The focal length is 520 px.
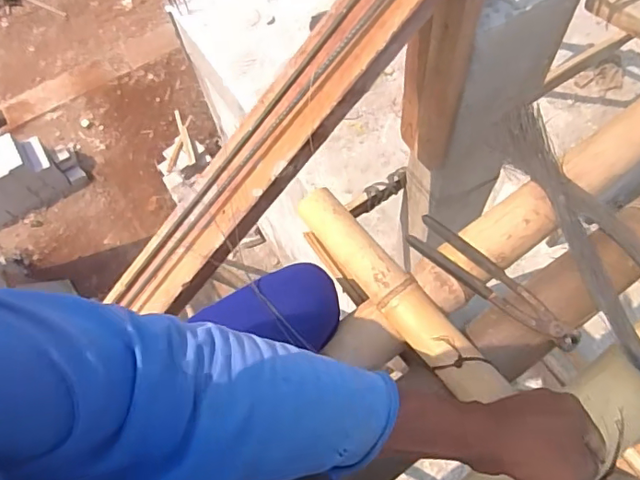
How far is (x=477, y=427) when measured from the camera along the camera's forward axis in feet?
1.231

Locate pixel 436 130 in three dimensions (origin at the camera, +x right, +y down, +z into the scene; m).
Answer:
(0.215, -0.203, 0.926)

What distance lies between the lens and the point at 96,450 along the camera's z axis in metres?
0.290

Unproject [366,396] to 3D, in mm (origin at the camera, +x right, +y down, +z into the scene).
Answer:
(32, 105, 364)

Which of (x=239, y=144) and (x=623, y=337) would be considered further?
(x=239, y=144)

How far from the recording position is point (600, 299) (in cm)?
60.9

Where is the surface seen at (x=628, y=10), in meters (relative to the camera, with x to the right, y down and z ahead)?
(0.487, -0.363, 0.766)

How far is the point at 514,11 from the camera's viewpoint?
2.341 ft

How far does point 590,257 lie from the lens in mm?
615

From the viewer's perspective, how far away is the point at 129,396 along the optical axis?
0.975 feet

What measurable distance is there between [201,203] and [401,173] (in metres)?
0.591

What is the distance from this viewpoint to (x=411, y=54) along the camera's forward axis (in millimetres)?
827

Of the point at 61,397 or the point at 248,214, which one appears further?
the point at 248,214

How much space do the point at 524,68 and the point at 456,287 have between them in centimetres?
46.9

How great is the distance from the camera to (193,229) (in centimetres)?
76.0

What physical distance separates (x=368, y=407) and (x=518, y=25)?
0.638 meters

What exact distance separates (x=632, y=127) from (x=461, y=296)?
1.179 feet

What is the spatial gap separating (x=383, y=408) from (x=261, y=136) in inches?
17.22

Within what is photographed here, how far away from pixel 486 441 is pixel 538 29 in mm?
681

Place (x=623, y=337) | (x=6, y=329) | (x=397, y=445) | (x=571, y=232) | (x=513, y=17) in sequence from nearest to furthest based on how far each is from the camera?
1. (x=6, y=329)
2. (x=397, y=445)
3. (x=623, y=337)
4. (x=571, y=232)
5. (x=513, y=17)

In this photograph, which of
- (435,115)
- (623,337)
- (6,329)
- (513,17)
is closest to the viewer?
(6,329)

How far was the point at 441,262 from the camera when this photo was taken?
643 millimetres

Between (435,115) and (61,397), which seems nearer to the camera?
(61,397)
